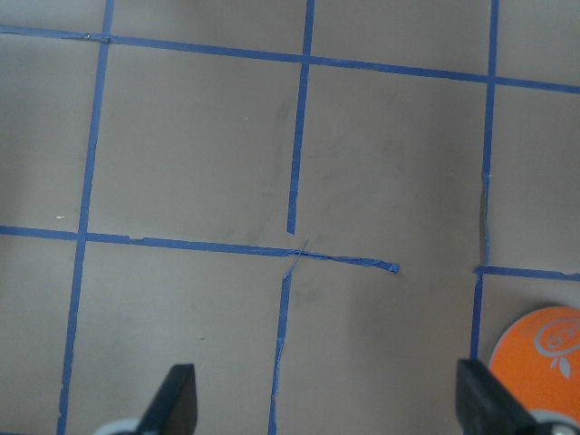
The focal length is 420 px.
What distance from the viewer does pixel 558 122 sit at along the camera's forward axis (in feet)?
1.744

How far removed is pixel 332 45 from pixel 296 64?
0.050 m

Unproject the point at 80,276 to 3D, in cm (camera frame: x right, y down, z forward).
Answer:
(-24.7, 6.8, 49.2)

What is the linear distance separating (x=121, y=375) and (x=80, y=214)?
196 mm

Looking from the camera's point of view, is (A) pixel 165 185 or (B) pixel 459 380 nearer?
(B) pixel 459 380

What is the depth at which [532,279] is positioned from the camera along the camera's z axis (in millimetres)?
523

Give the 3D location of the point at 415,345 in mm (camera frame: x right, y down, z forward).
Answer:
(151, 154, 512)

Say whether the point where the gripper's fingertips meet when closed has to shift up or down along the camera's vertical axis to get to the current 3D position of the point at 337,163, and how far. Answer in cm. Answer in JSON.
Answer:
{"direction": "up", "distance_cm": 12.6}

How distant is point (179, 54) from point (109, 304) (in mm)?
310

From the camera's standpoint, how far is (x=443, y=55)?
1.727ft

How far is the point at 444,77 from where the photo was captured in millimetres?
525

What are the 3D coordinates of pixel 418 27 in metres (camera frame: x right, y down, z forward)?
(0.159, -0.240, 0.526)

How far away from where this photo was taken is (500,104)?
0.528 meters

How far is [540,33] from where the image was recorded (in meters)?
0.534

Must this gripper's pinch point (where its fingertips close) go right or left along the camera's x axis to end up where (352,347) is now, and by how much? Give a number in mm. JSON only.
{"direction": "right", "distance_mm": 61}

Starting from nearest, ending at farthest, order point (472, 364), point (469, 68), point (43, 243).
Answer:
point (472, 364), point (43, 243), point (469, 68)

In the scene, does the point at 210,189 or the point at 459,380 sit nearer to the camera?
the point at 459,380

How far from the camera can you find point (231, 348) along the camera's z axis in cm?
50.0

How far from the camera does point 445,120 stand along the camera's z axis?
52.4 cm

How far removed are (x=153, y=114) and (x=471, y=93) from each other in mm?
393

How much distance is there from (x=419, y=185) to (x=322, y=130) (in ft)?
0.450

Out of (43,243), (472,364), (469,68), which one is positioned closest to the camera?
(472,364)

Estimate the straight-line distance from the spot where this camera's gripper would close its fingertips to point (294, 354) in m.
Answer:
0.359

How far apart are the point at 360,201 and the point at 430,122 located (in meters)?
0.132

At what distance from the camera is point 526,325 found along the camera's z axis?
486mm

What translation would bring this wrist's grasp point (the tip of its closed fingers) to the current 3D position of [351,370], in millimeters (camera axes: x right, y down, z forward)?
(60, 125, 347)

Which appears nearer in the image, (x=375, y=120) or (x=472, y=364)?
(x=472, y=364)
